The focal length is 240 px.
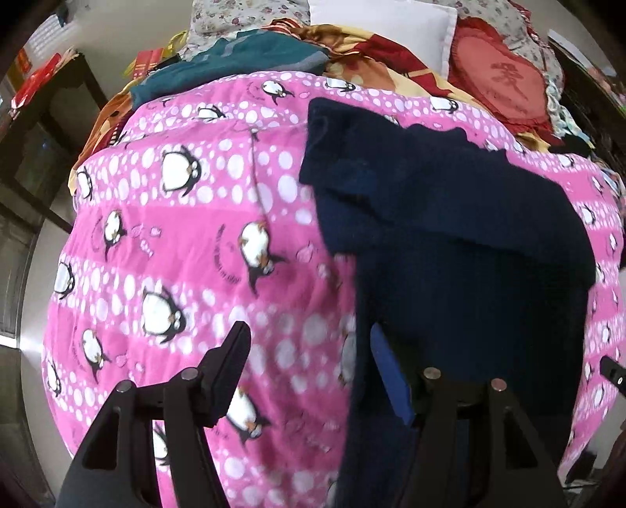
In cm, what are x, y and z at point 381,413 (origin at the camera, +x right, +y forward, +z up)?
(5.3, 15.1, -11.4)

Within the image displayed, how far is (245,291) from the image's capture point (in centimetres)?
18.7

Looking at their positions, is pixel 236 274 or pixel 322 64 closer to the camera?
pixel 236 274

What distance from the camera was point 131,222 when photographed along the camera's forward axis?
0.675 feet

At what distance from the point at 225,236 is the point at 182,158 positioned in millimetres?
93

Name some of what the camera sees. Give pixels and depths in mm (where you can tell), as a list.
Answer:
- yellow-red blanket (372,51)
- dark navy garment (449,234): 178 mm
- teal cloth (243,58)
- pink penguin quilt (176,234): 203 mm
- red heart cushion (504,81)
- white pillow (391,27)

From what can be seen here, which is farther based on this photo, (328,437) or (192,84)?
(192,84)

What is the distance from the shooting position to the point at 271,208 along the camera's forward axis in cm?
19.8

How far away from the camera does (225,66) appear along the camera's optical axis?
0.306 m

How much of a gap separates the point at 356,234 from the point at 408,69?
47.1cm

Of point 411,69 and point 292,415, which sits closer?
point 292,415

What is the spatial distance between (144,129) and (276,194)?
0.281 metres

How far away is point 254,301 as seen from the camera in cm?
18.6

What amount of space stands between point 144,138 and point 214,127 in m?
0.094

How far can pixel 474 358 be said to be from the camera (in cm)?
16.6

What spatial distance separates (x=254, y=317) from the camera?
183 millimetres

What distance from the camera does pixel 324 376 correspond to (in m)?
0.170

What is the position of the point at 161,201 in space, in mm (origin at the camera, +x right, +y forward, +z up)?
(-152, 205, 62)
